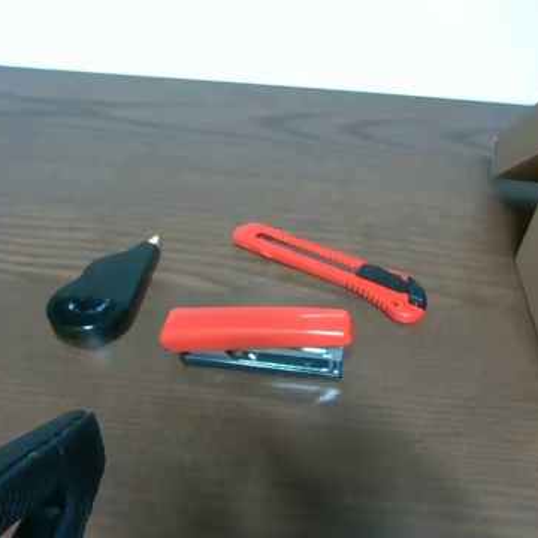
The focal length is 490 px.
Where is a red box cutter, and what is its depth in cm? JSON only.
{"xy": [384, 286], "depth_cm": 32.0}
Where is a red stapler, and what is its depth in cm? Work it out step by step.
Pixel: (254, 338)
Edge pixels: (162, 331), (348, 344)
Apparent span = sqrt((348 - 162)**2 + (344 - 331)**2) = 186 px
Actual span ~ 10.0 cm
Distance = focal length * actual span / apparent span = 490 * 10.0 / 186 = 26.3 cm
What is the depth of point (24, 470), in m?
0.073
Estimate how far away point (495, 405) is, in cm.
27.3
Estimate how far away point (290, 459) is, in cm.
24.1
